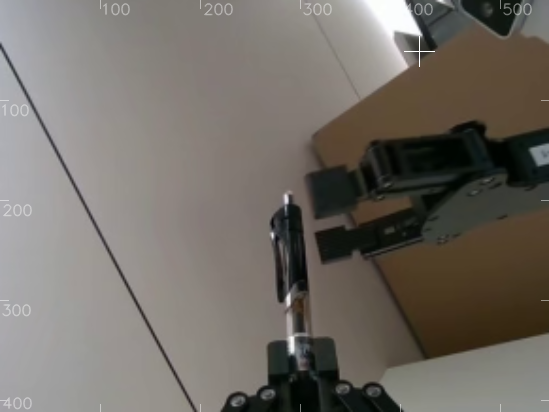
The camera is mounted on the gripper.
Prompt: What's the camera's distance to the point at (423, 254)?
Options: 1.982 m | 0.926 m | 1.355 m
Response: 0.926 m

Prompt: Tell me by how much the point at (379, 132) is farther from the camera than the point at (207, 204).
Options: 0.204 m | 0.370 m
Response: 0.204 m

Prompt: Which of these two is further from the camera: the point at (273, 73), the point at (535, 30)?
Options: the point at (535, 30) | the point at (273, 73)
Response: the point at (273, 73)

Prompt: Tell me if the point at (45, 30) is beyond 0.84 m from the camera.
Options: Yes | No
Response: No

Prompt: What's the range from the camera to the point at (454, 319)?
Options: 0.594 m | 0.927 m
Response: 0.927 m

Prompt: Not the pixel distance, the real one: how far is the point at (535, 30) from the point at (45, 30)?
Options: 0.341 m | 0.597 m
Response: 0.597 m

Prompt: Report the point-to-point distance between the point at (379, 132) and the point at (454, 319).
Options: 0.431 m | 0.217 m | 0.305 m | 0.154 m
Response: 0.431 m

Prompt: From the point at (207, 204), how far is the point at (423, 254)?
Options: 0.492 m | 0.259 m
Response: 0.492 m

